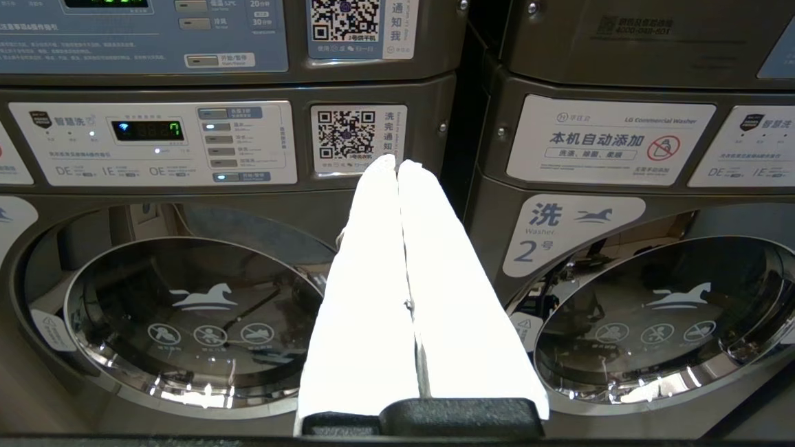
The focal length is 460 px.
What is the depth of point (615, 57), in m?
0.427
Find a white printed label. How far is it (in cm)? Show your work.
Location: (589, 142)
Opposite edges: (515, 137), (693, 146)
Span in the image = sqrt((693 - 515)**2 + (146 - 137)**2) = 178 px
Physical span ~ 19.3 cm
Depth = focal length * physical span / span in the image = 460 * 19.3 / 178 = 49.9 cm
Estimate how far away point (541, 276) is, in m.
0.635
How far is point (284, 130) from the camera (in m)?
0.475
